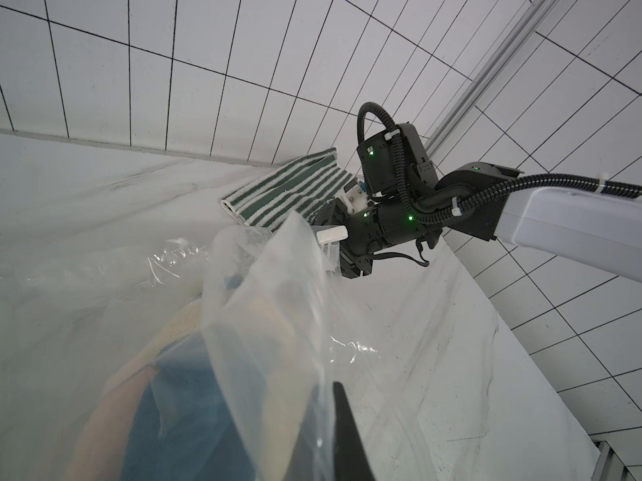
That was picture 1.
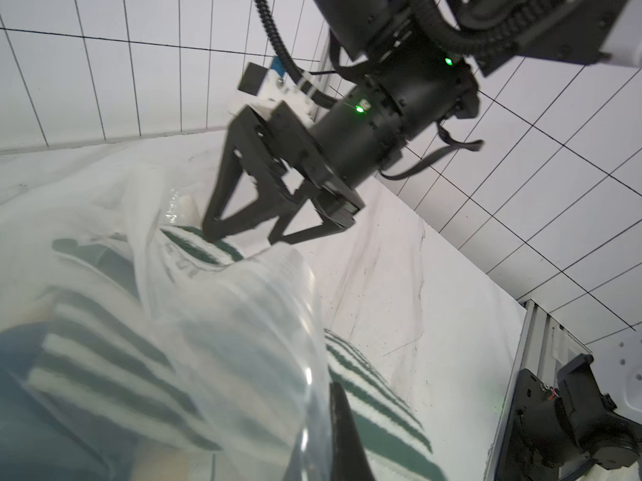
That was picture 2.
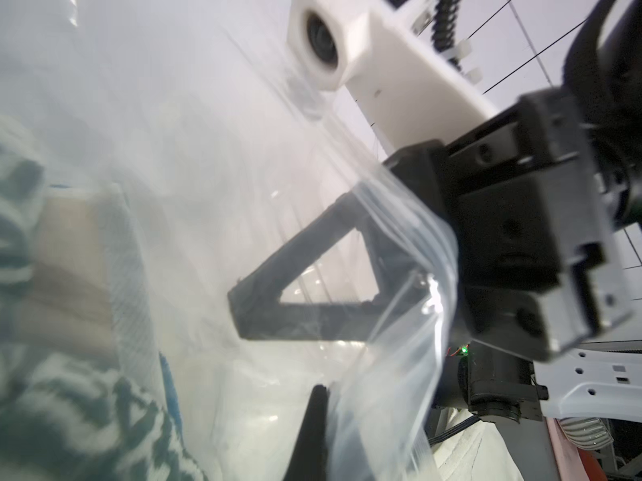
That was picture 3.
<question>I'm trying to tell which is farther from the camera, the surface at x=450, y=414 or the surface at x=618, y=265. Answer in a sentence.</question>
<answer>Depth comparison of the surface at x=450, y=414 and the surface at x=618, y=265: the farther is the surface at x=450, y=414.</answer>
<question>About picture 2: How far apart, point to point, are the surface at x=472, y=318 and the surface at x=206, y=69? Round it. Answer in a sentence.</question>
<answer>The 3D distance between the surface at x=472, y=318 and the surface at x=206, y=69 comes to 65 centimeters.</answer>
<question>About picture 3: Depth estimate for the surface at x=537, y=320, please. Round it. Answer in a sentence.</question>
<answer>From the lens, the surface at x=537, y=320 is about 7 centimeters away.</answer>
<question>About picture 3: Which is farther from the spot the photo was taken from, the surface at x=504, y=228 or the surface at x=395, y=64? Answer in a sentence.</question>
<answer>Of the surface at x=504, y=228 and the surface at x=395, y=64, the more distant from the viewpoint is the surface at x=395, y=64.</answer>
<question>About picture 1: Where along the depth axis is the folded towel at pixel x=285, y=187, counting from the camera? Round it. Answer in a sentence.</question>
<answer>The folded towel at pixel x=285, y=187 lies at roughly 51 centimeters from the camera.</answer>
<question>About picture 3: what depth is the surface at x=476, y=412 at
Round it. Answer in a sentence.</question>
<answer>Relative to the camera, the surface at x=476, y=412 sits at a depth of 33 centimeters.</answer>
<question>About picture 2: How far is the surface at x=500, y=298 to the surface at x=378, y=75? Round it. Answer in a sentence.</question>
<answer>The Euclidean distance from the surface at x=500, y=298 to the surface at x=378, y=75 measures 55 centimeters.</answer>
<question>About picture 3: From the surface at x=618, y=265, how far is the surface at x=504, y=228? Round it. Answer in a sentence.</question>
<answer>The real-world distance between the surface at x=618, y=265 and the surface at x=504, y=228 is approximately 3 centimeters.</answer>
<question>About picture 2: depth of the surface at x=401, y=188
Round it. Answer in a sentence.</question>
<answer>The distance between the lens and the surface at x=401, y=188 is 69 centimeters.</answer>
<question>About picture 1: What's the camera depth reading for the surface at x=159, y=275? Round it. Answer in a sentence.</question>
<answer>The camera sees the surface at x=159, y=275 at a depth of 32 centimeters.</answer>
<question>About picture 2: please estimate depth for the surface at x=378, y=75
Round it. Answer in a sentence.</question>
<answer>From where the picture was taken, the surface at x=378, y=75 is about 18 centimeters away.</answer>
